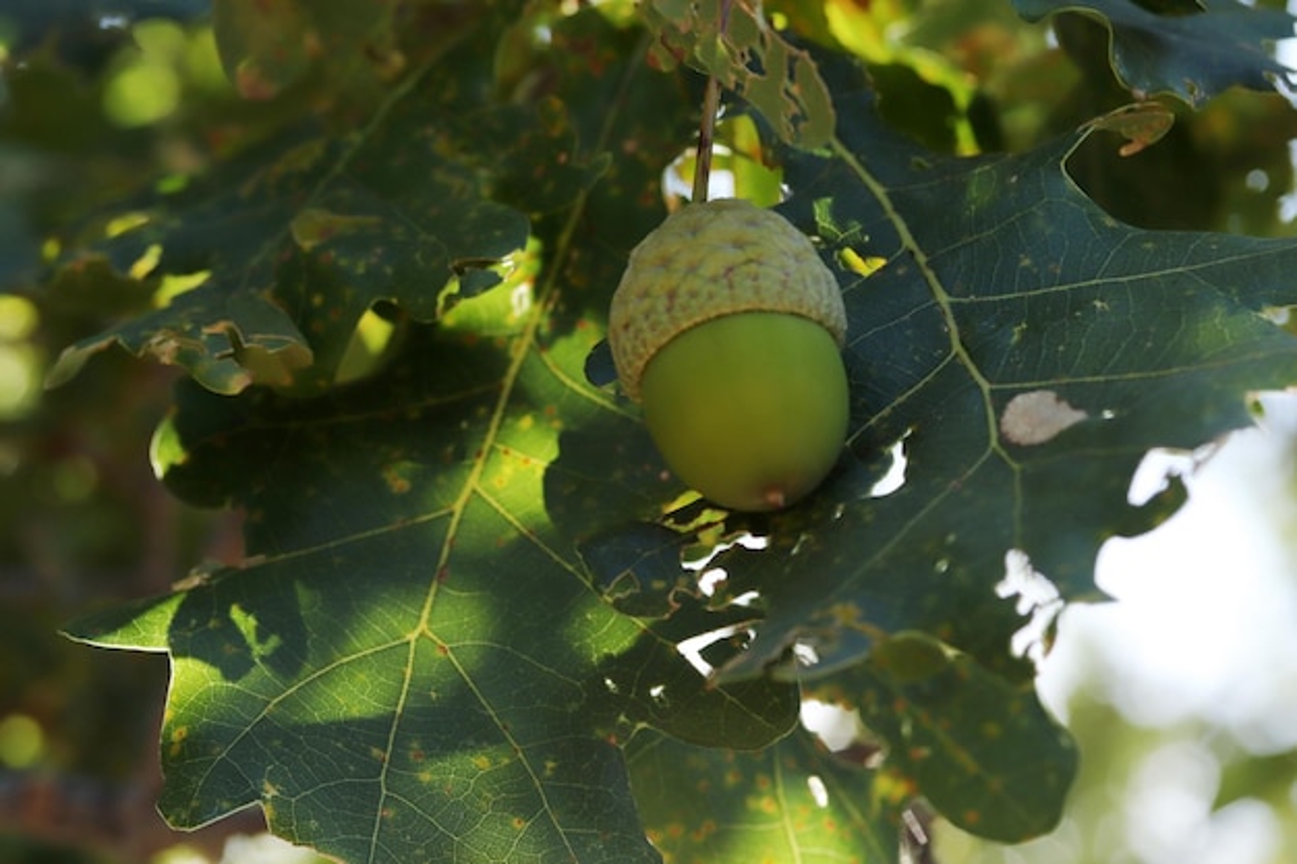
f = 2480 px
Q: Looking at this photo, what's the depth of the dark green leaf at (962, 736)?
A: 22.2 centimetres
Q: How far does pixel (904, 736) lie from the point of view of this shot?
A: 23.4 centimetres
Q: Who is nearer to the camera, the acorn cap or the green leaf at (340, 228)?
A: the acorn cap
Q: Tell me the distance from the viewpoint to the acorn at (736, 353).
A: 19.4 centimetres
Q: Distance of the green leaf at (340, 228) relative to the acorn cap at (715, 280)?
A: 5.5 centimetres
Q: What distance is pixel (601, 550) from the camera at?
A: 20.3 centimetres
